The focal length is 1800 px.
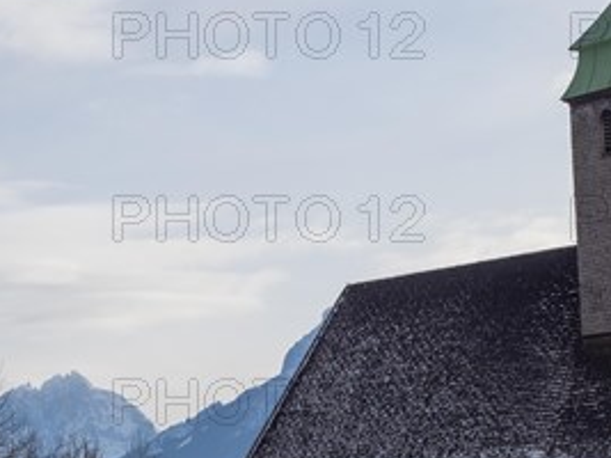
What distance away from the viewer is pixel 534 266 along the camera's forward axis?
3929cm

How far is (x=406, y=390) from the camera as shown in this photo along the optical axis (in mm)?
39449

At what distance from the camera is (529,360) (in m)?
37.4

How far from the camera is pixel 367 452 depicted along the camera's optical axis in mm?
38946

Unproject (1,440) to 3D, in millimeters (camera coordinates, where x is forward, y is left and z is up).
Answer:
(72647, 12341, -8578)

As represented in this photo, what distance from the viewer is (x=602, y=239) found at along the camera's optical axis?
119 ft

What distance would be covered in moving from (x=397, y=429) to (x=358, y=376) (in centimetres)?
255

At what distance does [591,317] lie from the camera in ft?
119

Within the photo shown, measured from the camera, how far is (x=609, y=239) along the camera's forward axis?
36.1m

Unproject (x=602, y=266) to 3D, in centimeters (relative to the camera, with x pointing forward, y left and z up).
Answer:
(3617, -601, -76)

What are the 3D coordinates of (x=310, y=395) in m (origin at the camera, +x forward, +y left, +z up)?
(41.85, -0.11, -3.88)

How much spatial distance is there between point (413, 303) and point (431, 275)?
785mm

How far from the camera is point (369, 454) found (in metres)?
38.8

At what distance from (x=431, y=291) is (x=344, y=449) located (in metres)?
4.28

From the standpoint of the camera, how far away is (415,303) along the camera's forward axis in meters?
41.2

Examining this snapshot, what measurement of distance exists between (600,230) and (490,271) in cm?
437
